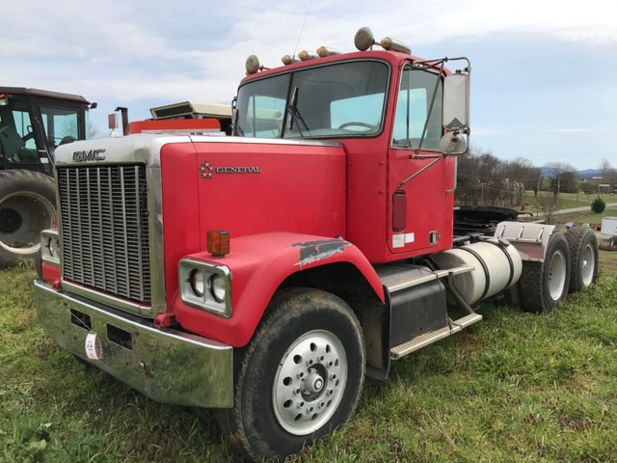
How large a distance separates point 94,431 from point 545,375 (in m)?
3.37

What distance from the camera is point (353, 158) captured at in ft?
12.4

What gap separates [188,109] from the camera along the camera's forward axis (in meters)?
9.97

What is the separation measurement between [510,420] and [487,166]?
25875 millimetres

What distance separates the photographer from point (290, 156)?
3.42 meters

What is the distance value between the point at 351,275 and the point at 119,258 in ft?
4.87

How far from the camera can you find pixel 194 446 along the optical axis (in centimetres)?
301

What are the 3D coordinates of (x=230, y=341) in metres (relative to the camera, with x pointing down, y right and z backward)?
(0.56, -0.40, -2.54)

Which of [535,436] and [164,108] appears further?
[164,108]

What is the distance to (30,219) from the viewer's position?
8102mm

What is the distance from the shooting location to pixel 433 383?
3859 mm

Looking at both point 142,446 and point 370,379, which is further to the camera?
point 370,379

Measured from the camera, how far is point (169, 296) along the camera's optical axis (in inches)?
112

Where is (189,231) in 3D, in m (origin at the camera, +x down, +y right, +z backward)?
(0.00, -0.68, -2.87)

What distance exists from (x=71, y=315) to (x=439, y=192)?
3.07m

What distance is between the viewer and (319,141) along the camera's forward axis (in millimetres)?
3705

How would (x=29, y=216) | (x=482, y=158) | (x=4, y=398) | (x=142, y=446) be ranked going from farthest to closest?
(x=482, y=158) → (x=29, y=216) → (x=4, y=398) → (x=142, y=446)

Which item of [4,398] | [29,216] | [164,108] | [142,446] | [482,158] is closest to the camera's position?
[142,446]

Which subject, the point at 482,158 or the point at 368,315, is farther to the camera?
the point at 482,158

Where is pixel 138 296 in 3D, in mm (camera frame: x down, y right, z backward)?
(381, -992, -2920)

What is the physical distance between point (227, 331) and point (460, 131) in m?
2.29

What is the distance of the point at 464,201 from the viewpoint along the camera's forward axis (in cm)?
2219

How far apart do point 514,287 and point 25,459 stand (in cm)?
504
